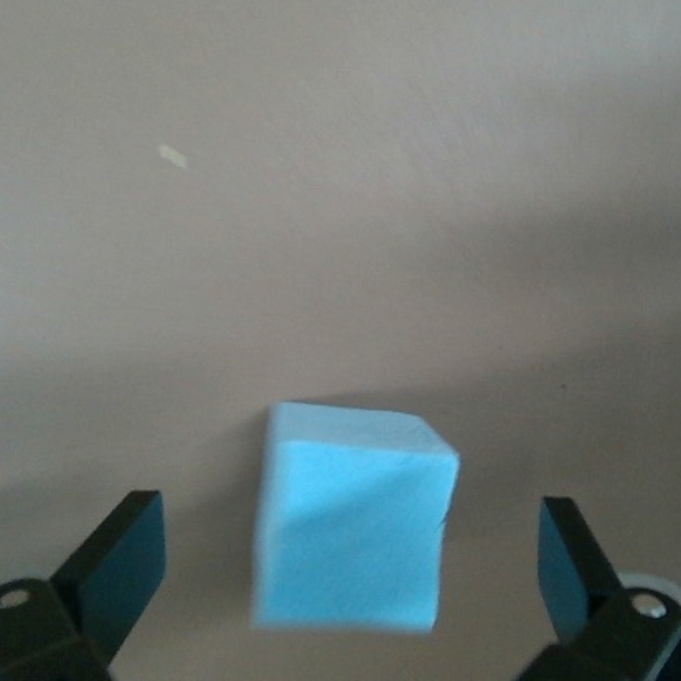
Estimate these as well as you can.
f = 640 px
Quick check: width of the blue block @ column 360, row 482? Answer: Around 0.057 m across.
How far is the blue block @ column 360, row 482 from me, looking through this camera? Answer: Somewhere near 0.191 m.
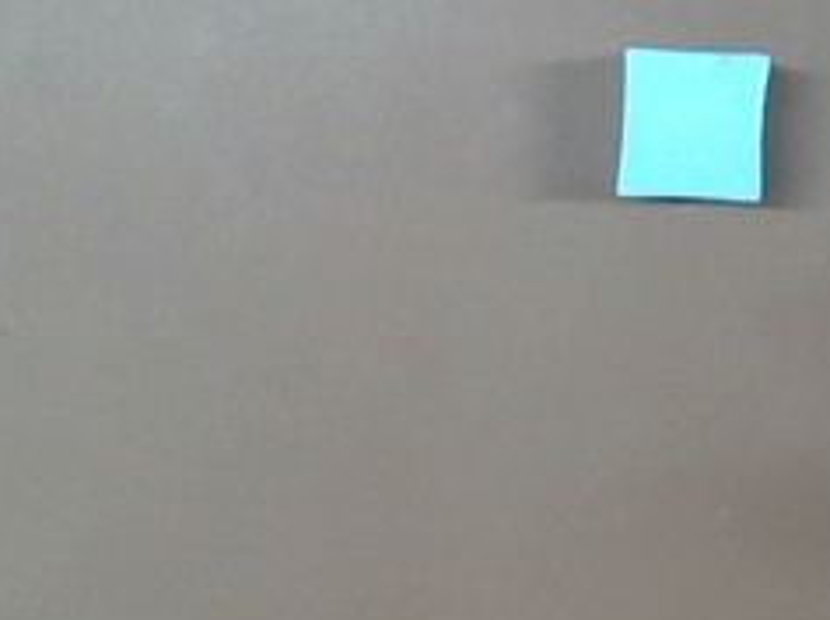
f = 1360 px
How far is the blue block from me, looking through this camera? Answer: Somewhere near 0.543 m.
